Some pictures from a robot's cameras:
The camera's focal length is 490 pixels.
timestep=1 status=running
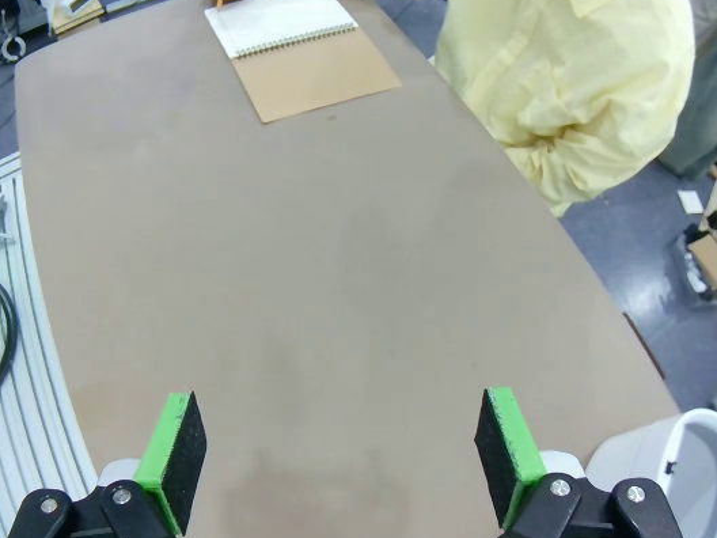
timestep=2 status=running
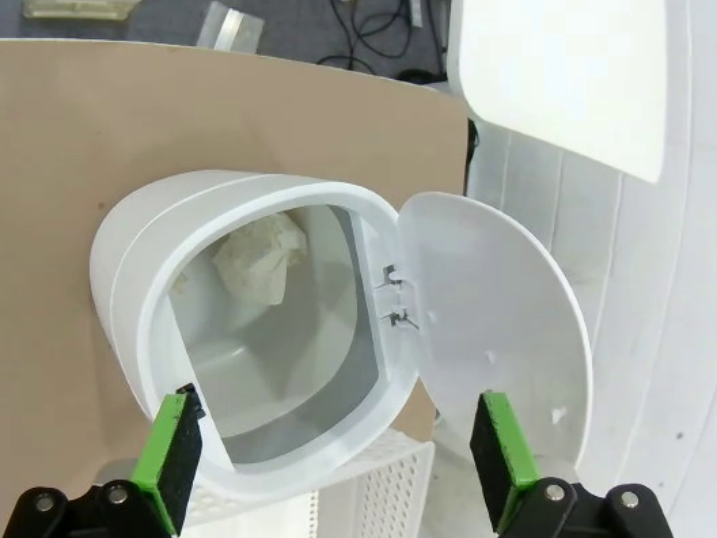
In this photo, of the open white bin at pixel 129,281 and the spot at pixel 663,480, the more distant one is the spot at pixel 663,480.
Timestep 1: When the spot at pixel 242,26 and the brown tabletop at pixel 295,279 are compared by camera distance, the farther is the spot at pixel 242,26.
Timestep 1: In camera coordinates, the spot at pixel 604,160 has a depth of 0.627 metres.
